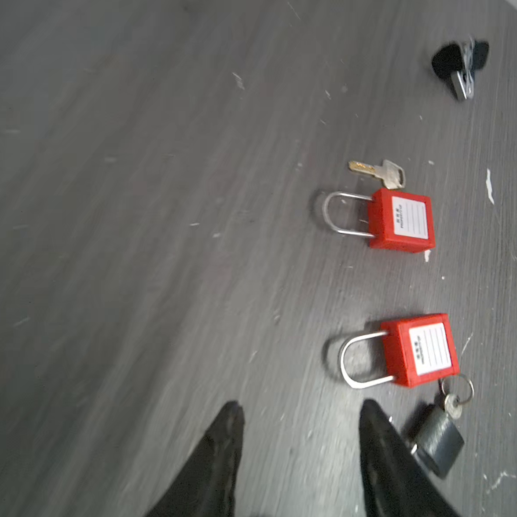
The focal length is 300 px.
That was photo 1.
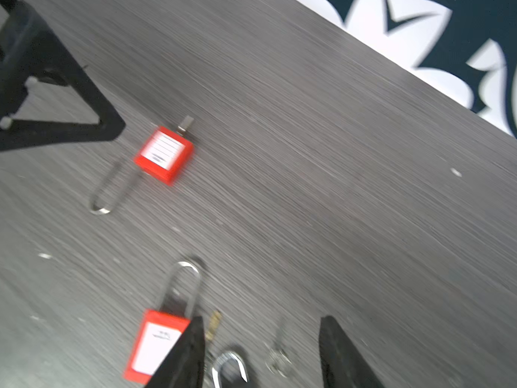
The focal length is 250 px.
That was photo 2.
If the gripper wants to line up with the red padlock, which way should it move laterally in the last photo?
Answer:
Left.
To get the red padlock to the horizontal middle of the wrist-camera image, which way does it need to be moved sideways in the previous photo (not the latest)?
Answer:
Left.
